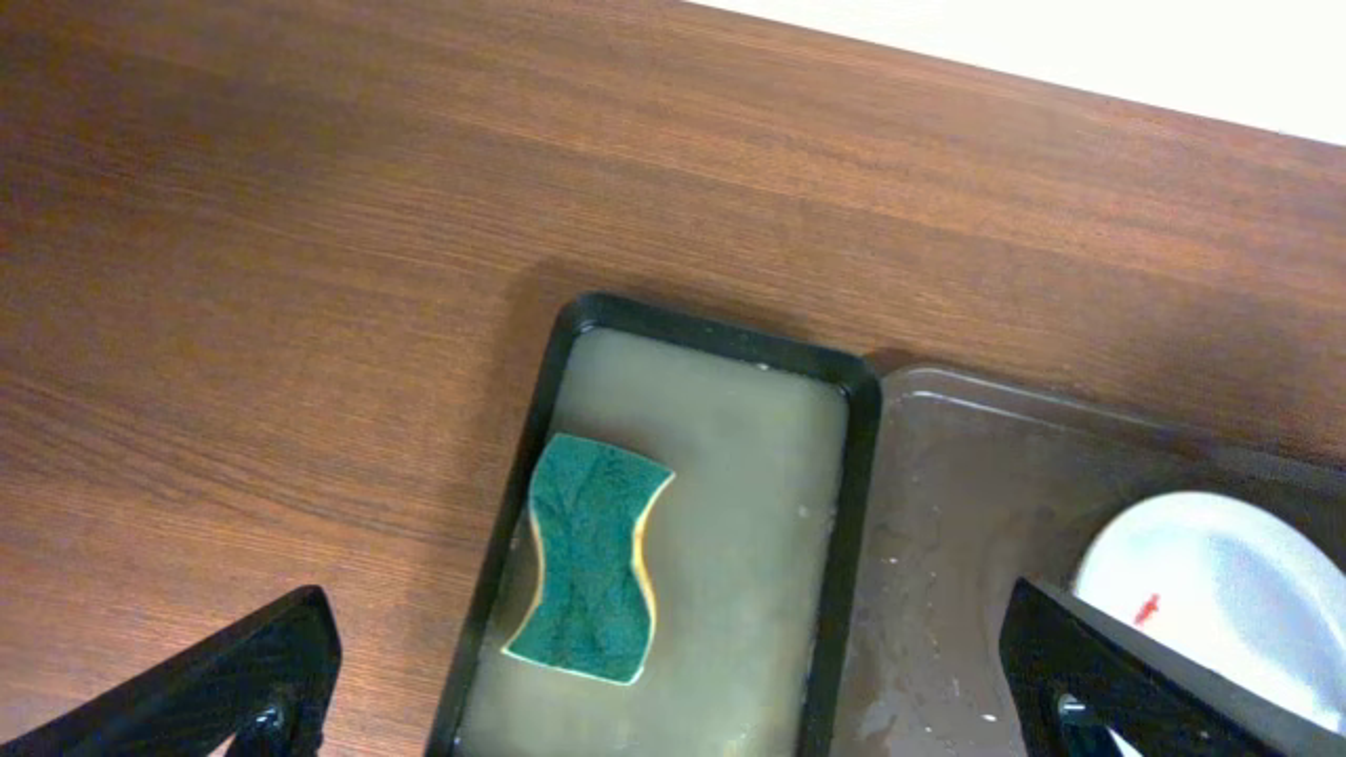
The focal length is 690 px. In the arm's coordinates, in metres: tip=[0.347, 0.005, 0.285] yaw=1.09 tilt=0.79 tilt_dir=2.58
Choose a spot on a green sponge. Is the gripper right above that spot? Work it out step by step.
Green sponge: pixel (585, 631)
Going straight down, the gripper lands at: (628, 614)
Gap right in the image ≈ -0.021 m
Gap up in the image ≈ -0.009 m
Image right, in the arm's axes = (cos(yaw), sin(yaw)) = (cos(1.09), sin(1.09)) = (0.462, 0.887)
Image up, in the arm's axes = (-sin(yaw), cos(yaw)) = (-0.887, 0.462)
Move = gap right × image right + gap up × image up = -0.021 × (0.462, 0.887) + (-0.009) × (-0.887, 0.462) = (-0.002, -0.023) m
New position = tip + move = (0.347, 0.005) + (-0.002, -0.023) = (0.345, -0.018) m
Length of the move = √((-0.002)² + (-0.023)²) = 0.023 m
Lined up (within 0.02 m)? 0.023 ≥ 0.02, so no
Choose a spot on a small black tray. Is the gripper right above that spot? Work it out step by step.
Small black tray: pixel (610, 312)
Going straight down, the gripper lands at: (628, 614)
Gap right in the image ≈ -0.016 m
Gap up in the image ≈ 0.171 m
Image right, in the arm's axes = (cos(yaw), sin(yaw)) = (cos(1.09), sin(1.09)) = (0.462, 0.887)
Image up, in the arm's axes = (-sin(yaw), cos(yaw)) = (-0.887, 0.462)
Move = gap right × image right + gap up × image up = -0.016 × (0.462, 0.887) + 0.171 × (-0.887, 0.462) = (-0.159, 0.065) m
New position = tip + move = (0.347, 0.005) + (-0.159, 0.065) = (0.188, 0.070) m
Length of the move = √((-0.159)² + 0.065²) = 0.172 m
Lined up (within 0.02 m)? 0.172 ≥ 0.02, so no
